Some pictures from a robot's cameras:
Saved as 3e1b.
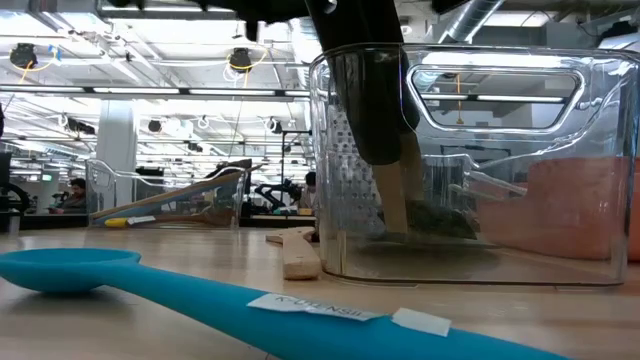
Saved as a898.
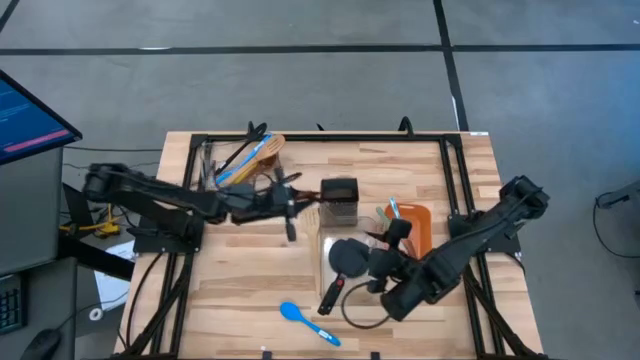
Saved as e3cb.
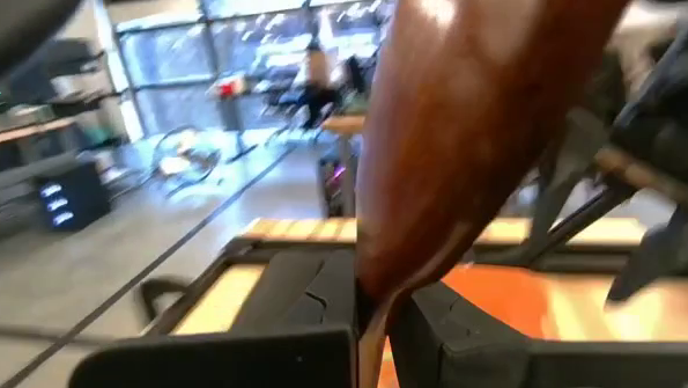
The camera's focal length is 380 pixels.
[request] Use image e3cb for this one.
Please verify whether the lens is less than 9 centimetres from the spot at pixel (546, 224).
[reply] No
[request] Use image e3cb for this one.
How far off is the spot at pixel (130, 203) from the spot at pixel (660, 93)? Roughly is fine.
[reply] 427 centimetres
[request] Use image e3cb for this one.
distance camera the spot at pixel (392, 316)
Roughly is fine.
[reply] 8 centimetres
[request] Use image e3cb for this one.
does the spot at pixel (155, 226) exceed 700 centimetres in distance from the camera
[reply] No
